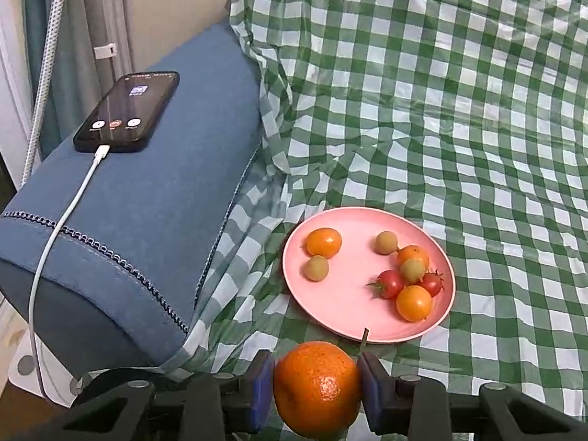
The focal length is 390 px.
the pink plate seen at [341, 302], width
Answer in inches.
Somewhere near 7.8 inches.

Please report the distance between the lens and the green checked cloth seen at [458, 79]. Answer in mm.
It's 657 millimetres away.

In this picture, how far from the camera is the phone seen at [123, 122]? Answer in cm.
Looks like 32.1 centimetres.

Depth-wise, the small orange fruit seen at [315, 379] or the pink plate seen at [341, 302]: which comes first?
The small orange fruit, by the look of it.

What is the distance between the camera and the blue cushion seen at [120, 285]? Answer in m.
Somewhere near 0.251 metres.

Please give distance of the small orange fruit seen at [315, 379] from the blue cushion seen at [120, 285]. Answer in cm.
About 19.0 centimetres, straight-line.

